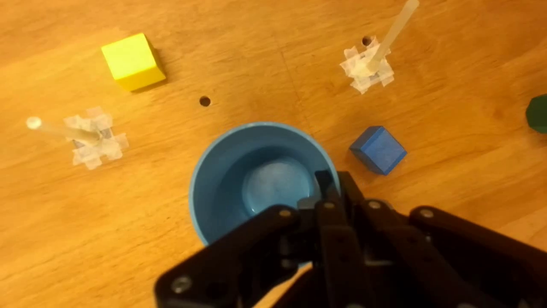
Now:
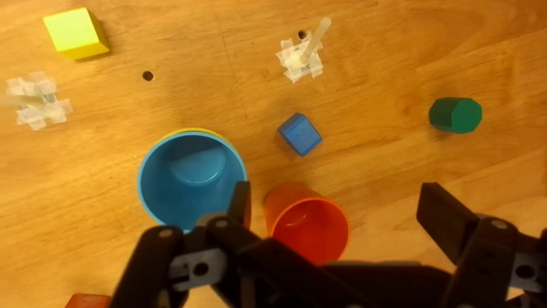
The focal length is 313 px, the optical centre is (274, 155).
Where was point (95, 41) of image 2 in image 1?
[153, 65]
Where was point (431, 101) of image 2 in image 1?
[526, 100]
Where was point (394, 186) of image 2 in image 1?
[497, 207]
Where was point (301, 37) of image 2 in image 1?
[365, 43]
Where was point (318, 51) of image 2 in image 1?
[386, 56]
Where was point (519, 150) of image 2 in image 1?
out of view
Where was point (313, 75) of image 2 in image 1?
[384, 83]
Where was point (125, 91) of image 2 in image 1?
[182, 120]
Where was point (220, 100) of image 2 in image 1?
[282, 121]
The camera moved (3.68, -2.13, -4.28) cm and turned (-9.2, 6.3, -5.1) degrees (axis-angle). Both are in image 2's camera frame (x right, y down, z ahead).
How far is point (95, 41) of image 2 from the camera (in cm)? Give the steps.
In image 1: (153, 65)
Lens distortion: small
Without the rotation = (153, 65) rotated by (9.2, -6.3, 5.1) degrees = (114, -13)
Disparity in y = -13 - 41 = -54 px
Pixels from centre = -13 - 155 = -168 px
Depth = (focal length × move down - pixels from centre × move ahead) / disparity = (313 × (-2.13) - (-168) × (-4.28)) / (-54) = (-666.69 - 719.04) / (-54) = -1385.73 / (-54) = 25.7 cm
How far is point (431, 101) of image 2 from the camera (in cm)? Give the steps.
In image 1: (526, 100)
Lens distortion: small
Without the rotation = (526, 100) rotated by (9.2, -6.3, 5.1) degrees = (487, 73)
Disparity in x = 487 - 431 = 56 px
Pixels from centre = 487 - 274 = 213 px
Depth = (focal length × move right - pixels from centre × move ahead) / disparity = (313 × 3.68 - 213 × (-4.28)) / 56 = (1151.84 - (-911.64)) / 56 = 2063.48 / 56 = 36.8 cm
